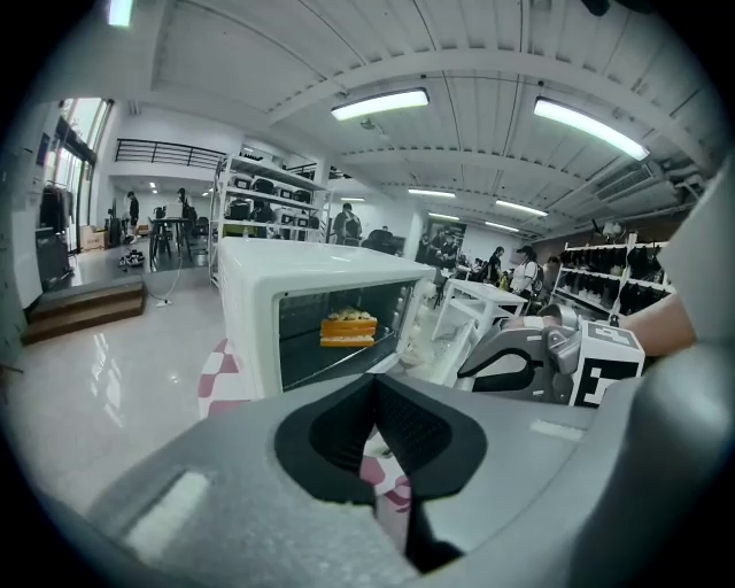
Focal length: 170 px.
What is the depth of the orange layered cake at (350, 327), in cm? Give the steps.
True span ≈ 10.9 cm
Edge pixels: (320, 327), (376, 327)
Span in pixels = 376 − 320 = 56 px
Depth = focal length × true span ÷ span in pixels = 170 × 10.9 ÷ 56 = 33.1 cm
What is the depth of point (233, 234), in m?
1.937
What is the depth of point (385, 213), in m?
4.775
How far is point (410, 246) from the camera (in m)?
4.641
